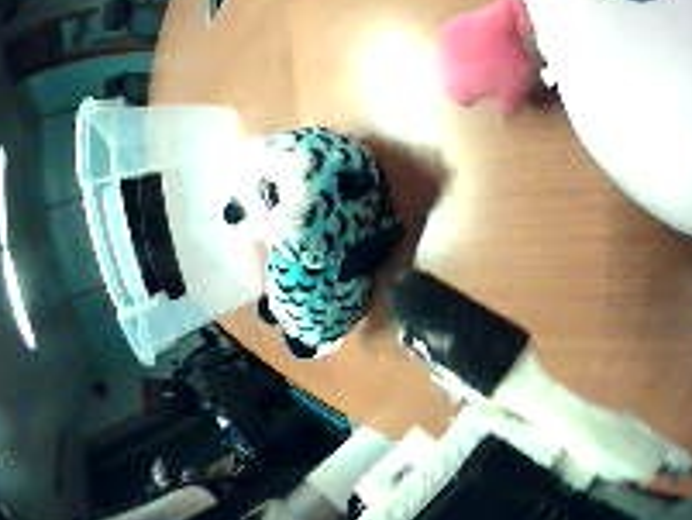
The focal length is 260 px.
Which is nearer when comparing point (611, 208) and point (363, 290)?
point (611, 208)

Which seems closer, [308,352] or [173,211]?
[308,352]

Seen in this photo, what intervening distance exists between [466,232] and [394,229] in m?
0.04

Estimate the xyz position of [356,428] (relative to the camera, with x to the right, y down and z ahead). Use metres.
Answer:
(0.007, 0.272, 0.379)

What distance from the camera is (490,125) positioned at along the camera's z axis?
0.10 m

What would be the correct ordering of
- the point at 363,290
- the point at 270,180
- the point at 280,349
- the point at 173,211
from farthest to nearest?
1. the point at 280,349
2. the point at 173,211
3. the point at 363,290
4. the point at 270,180

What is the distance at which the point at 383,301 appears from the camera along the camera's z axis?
7.27 inches

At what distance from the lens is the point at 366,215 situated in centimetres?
12.8

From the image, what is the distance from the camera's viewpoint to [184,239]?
0.26 meters

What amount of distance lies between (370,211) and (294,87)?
14.2cm

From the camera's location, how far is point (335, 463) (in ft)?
0.93

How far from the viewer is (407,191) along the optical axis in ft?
0.46

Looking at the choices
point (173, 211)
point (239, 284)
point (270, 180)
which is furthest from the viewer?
point (239, 284)

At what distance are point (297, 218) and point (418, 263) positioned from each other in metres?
0.08

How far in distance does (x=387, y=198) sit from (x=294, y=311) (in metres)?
0.09

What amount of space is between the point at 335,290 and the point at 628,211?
0.485 feet

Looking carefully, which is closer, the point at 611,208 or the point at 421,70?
the point at 611,208

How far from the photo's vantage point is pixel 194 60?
0.39 meters

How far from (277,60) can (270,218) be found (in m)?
0.18

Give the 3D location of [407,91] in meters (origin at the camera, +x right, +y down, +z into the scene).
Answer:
(0.030, -0.091, 0.120)

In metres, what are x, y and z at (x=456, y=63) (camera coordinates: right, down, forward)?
(0.033, -0.063, 0.064)

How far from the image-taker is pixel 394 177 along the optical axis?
0.477 ft

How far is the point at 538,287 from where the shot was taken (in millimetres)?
101
